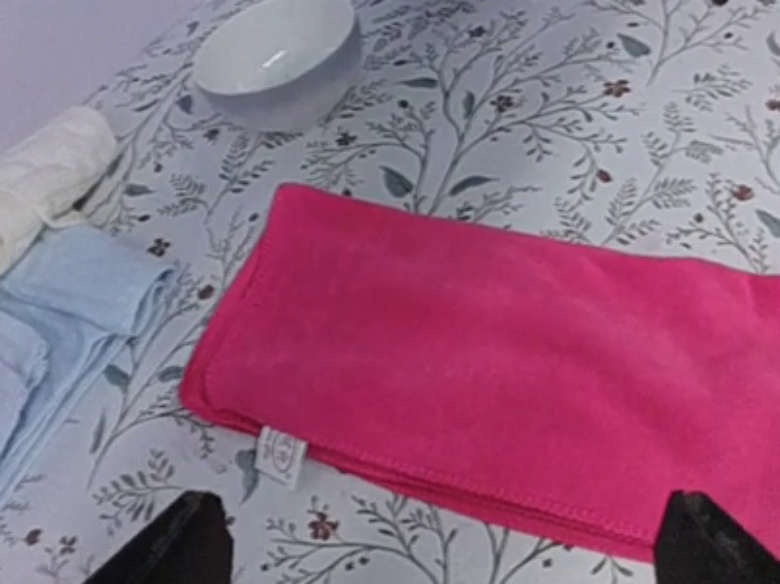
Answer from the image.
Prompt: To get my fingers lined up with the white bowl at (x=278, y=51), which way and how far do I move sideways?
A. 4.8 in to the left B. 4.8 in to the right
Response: A

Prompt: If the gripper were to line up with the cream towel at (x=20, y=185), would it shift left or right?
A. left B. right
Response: A

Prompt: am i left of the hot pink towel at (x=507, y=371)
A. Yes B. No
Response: A

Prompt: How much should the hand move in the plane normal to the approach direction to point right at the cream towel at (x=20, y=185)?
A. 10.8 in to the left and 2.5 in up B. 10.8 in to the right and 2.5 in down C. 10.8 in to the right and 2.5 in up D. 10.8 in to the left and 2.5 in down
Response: D

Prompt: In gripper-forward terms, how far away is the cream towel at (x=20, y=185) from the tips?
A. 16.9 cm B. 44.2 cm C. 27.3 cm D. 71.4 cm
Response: C

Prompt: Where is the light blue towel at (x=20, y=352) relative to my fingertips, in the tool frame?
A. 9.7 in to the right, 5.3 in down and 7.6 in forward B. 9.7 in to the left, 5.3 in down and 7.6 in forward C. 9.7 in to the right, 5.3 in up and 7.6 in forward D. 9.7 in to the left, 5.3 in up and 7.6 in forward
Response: B

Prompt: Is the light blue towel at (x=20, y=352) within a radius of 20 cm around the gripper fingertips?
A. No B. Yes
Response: A

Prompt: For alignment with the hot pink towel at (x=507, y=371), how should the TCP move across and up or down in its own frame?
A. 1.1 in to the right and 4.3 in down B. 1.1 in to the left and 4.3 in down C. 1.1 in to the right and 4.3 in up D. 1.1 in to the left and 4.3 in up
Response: A

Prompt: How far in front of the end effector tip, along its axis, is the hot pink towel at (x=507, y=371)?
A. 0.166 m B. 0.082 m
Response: A

